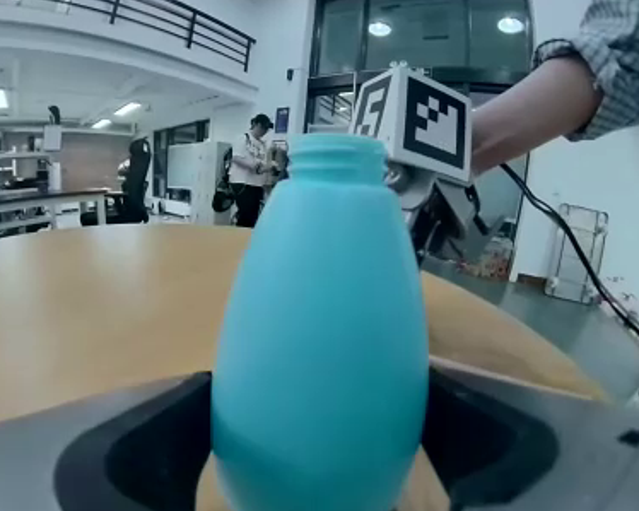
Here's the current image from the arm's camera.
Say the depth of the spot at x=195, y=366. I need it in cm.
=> Depth: 16.8 cm.
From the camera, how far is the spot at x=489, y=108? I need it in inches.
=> The camera is 7.5 in from the spot at x=489, y=108.
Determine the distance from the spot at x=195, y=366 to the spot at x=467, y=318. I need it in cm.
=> Straight line: 30.3 cm.
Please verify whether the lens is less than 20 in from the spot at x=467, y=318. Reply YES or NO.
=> YES
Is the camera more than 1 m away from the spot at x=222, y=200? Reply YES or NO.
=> YES
